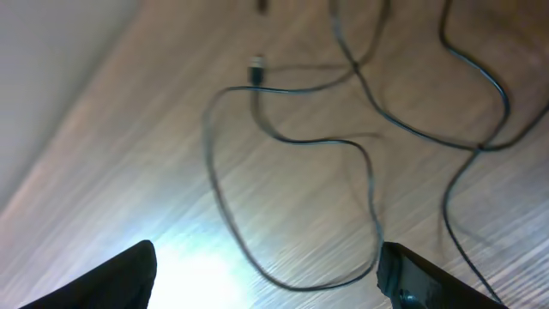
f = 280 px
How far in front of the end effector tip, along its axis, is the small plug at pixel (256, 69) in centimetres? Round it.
27
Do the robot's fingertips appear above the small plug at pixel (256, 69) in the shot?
no
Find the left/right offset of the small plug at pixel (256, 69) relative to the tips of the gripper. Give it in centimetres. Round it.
left 2
